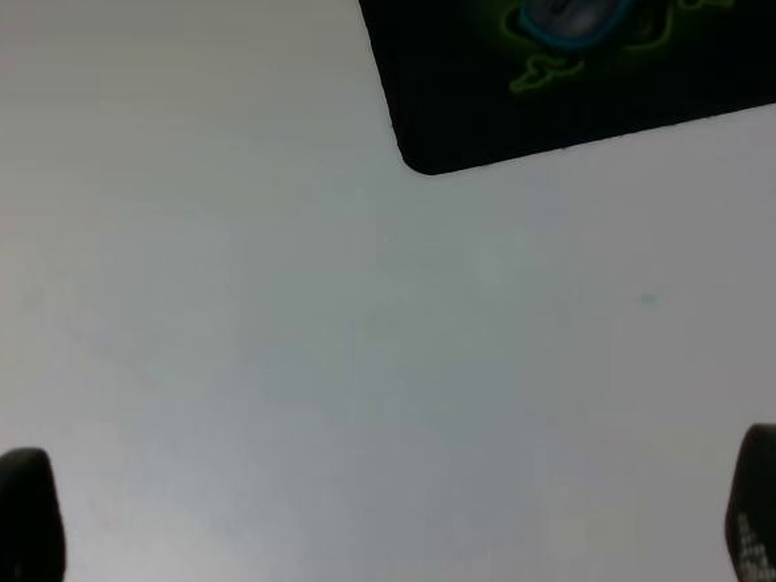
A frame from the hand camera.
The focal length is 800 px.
end effector lateral offset to the mouse: Right by 12.1 cm.
the mouse distance to camera: 47.7 cm.
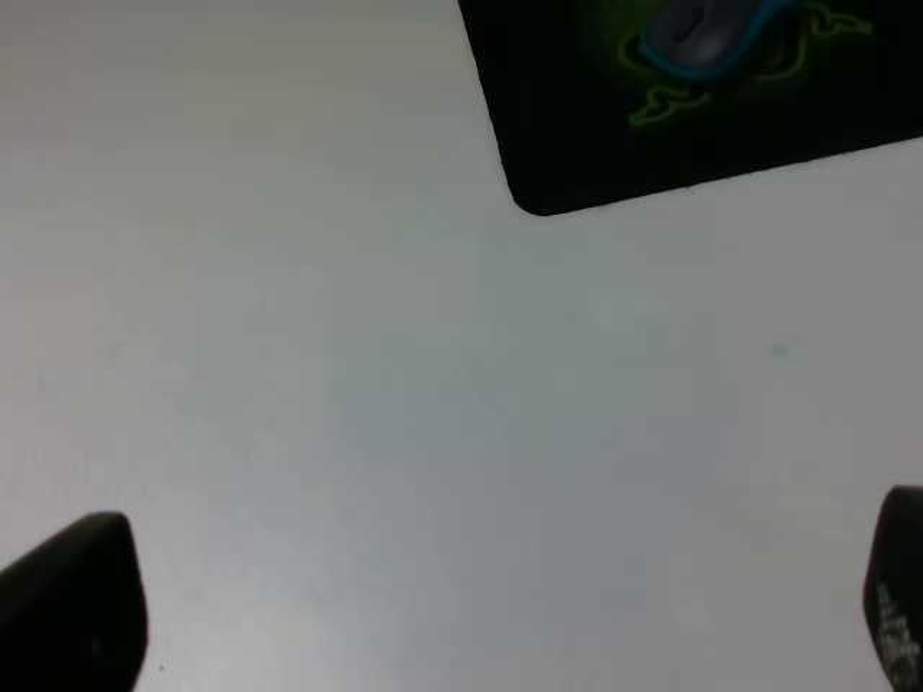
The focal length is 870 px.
end effector lateral offset to the mouse: Right by 12.0 cm.
the mouse distance to camera: 47.7 cm.
